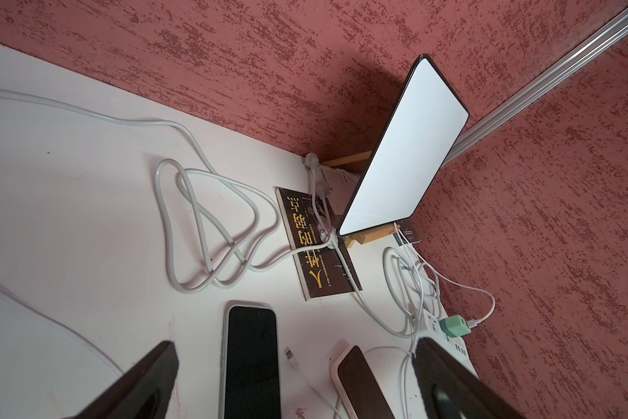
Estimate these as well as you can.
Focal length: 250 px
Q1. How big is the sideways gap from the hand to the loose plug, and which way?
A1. left: 0.8 cm

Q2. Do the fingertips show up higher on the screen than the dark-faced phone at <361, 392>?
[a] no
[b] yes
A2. [b] yes

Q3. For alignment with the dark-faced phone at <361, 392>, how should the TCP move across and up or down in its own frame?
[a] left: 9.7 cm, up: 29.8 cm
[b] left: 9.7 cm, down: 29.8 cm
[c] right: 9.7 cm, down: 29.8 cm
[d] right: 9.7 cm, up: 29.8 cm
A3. [c] right: 9.7 cm, down: 29.8 cm

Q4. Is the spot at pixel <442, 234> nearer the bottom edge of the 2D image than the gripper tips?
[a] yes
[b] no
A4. [b] no

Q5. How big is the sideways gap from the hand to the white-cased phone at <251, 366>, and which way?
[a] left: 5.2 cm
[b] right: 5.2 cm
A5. [a] left: 5.2 cm

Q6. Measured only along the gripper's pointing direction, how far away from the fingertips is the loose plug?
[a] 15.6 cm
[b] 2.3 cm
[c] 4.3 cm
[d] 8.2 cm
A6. [a] 15.6 cm

